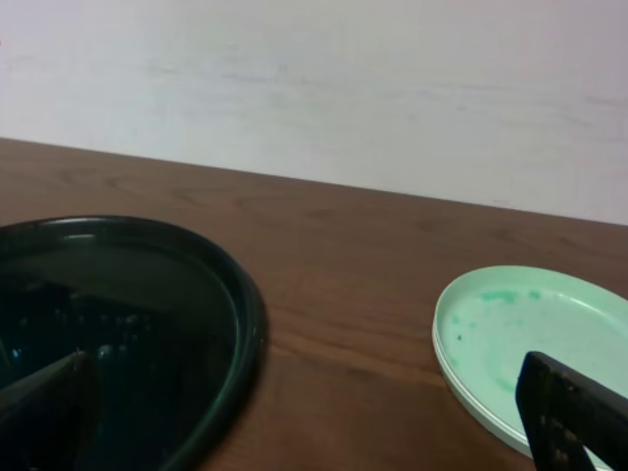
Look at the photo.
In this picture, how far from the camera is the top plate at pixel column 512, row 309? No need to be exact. 14 inches
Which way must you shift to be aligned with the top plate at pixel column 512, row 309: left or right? right
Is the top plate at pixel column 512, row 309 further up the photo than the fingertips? yes
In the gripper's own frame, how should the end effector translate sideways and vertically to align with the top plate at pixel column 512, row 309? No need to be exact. 7 inches right, then 5 inches down
